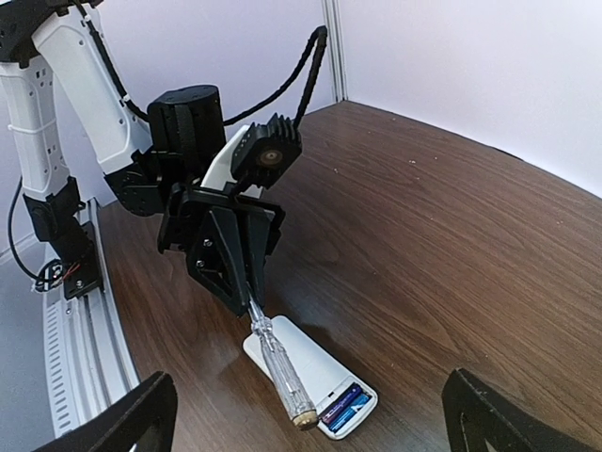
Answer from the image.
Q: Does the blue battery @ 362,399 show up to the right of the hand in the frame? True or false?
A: true
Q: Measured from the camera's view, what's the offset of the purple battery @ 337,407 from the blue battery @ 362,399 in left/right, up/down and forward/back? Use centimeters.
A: 2.1 left, 0.5 down, 0.2 back
